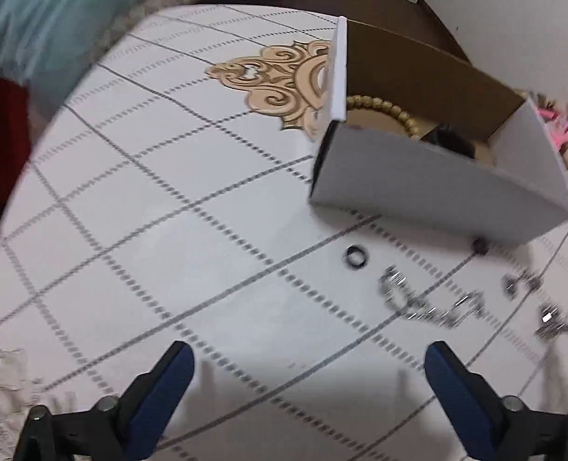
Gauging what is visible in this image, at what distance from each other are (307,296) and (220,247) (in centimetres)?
5.5

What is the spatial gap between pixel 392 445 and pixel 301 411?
58 millimetres

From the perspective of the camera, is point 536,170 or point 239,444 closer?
point 239,444

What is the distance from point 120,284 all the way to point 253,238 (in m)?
0.08

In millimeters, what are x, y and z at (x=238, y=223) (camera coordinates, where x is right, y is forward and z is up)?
(-26, 163, 4)

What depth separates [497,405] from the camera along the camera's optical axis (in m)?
0.05

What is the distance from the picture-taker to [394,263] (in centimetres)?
16.1

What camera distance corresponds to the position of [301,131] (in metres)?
0.20

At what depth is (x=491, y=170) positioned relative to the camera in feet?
0.36

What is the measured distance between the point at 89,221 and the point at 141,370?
99 millimetres

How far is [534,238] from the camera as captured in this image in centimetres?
15.8

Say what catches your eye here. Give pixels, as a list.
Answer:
- black ring (356, 254)

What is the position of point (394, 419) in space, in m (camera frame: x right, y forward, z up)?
(0.060, 0.123, -0.103)

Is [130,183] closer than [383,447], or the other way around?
[383,447]

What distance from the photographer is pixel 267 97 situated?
209 mm

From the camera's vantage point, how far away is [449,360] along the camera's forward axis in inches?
3.27

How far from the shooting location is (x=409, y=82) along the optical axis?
193mm

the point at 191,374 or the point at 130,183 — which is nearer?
the point at 191,374
